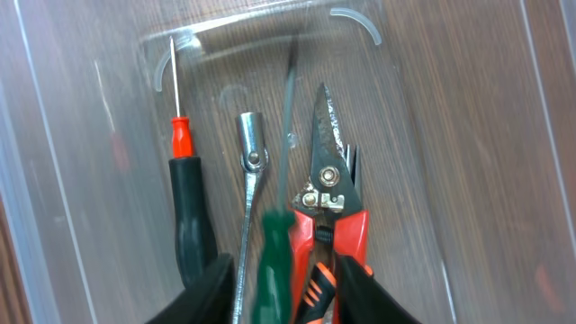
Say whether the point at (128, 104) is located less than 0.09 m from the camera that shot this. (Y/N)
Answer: N.
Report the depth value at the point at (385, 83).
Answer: Roughly 0.189 m.
